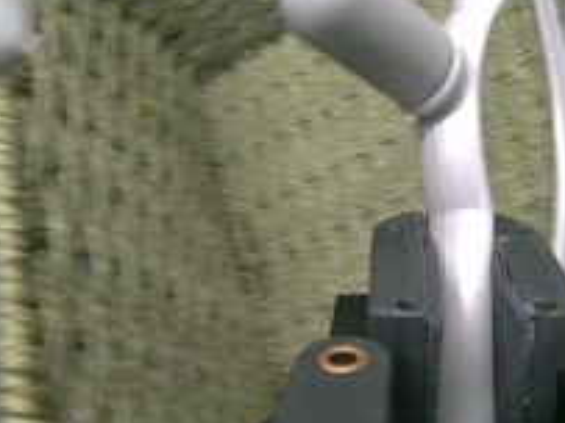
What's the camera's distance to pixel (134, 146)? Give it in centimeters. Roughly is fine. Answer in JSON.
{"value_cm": 22}
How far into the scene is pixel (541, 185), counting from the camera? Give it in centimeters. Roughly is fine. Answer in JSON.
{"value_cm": 20}
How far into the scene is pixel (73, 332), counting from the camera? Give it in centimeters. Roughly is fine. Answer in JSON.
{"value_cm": 14}
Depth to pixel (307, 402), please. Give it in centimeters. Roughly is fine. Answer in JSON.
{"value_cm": 6}
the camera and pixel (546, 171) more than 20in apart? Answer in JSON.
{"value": false}
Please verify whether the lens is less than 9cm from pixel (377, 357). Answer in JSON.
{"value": true}
